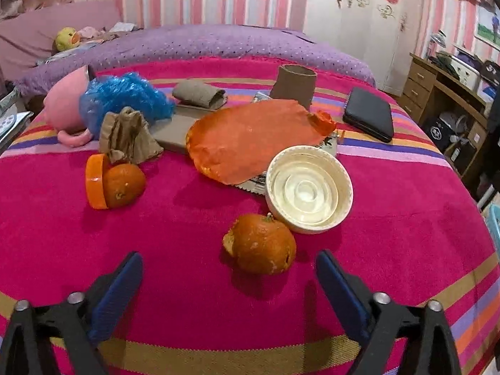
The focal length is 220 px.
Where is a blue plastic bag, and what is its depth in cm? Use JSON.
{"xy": [125, 98], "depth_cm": 17.5}
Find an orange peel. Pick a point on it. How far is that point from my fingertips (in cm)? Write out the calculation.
Where the fingertips would meet: at (227, 249), depth ≈ 13.1 cm
Orange peel: at (261, 244), depth ≈ 10.6 cm
Ahead = object depth - fingertip depth = 10.6 - 13.1 = -2.5 cm
Right of the fingertips ≈ 1.7 cm
Down from the fingertips ≈ -0.9 cm
Distance = √(ahead² + right² + down²) = √((-2.5)² + 1.7² + (-0.9)²) = 3.2 cm
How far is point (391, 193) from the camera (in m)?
0.166
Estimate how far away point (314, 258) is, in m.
0.125
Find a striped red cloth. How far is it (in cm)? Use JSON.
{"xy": [192, 321], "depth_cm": 9.8}
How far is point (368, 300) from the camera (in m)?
0.065
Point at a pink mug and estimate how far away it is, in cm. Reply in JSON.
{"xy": [63, 106], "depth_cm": 17.7}
